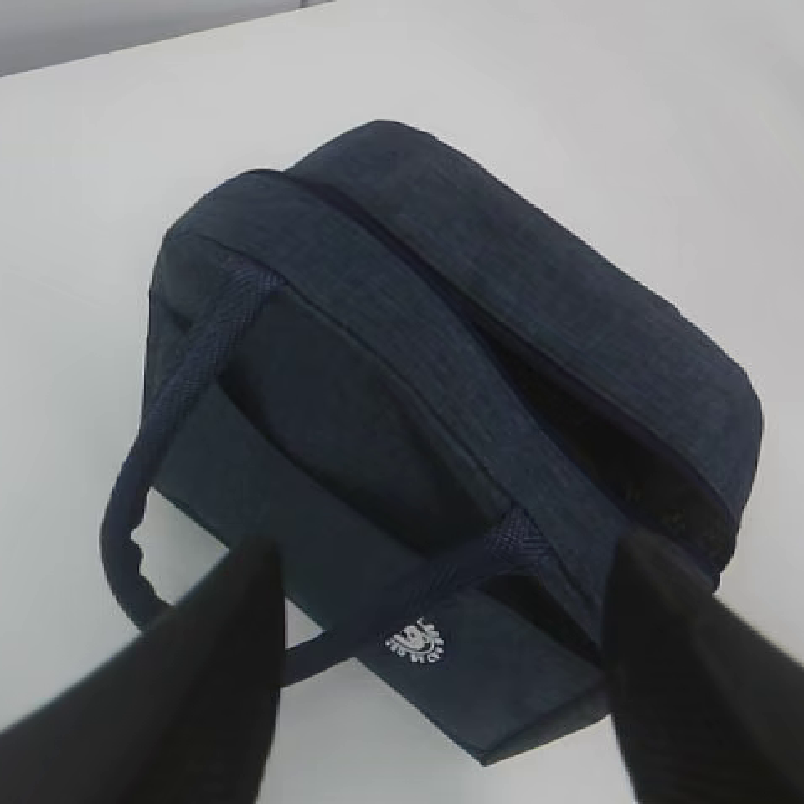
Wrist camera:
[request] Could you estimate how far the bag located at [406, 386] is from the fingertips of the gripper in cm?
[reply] 12.3 centimetres
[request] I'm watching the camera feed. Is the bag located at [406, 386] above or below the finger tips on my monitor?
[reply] Above
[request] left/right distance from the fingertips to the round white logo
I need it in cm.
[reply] Left: 0.7 centimetres
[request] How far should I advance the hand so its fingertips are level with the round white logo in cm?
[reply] 16.7 centimetres
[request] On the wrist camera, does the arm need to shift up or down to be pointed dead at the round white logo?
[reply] Down
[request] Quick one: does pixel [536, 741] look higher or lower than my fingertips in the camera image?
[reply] Lower
